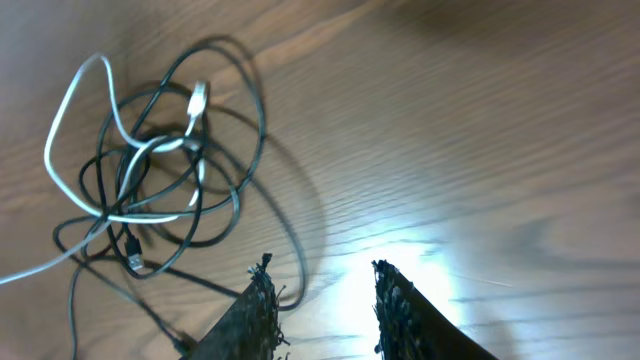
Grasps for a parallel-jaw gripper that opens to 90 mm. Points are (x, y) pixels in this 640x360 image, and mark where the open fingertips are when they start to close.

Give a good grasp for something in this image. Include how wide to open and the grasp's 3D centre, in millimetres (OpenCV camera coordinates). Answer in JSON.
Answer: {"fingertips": [[120, 246], [151, 255]], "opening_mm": 44, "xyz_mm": [-199, 80, 354]}

